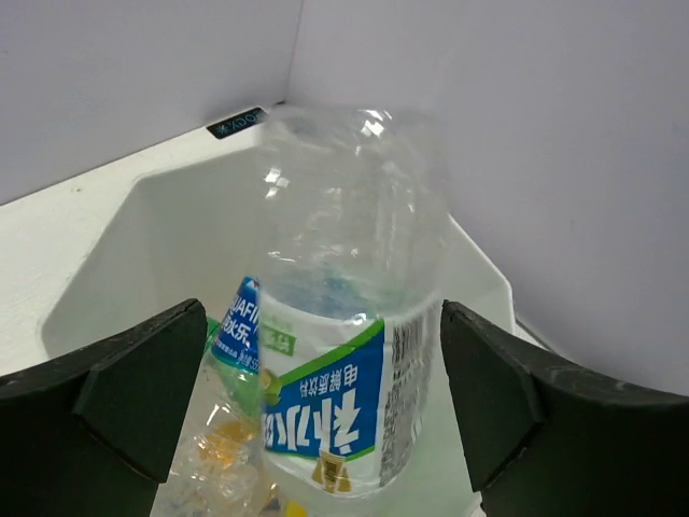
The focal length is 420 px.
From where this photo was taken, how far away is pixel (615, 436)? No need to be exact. 5 cm or so.
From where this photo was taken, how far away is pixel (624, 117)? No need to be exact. 44 cm or so.
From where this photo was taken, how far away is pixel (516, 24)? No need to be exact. 46 cm or so.
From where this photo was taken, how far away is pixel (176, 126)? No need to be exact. 61 cm or so.
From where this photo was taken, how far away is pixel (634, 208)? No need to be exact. 47 cm or so.
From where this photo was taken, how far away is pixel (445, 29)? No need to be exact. 51 cm or so.
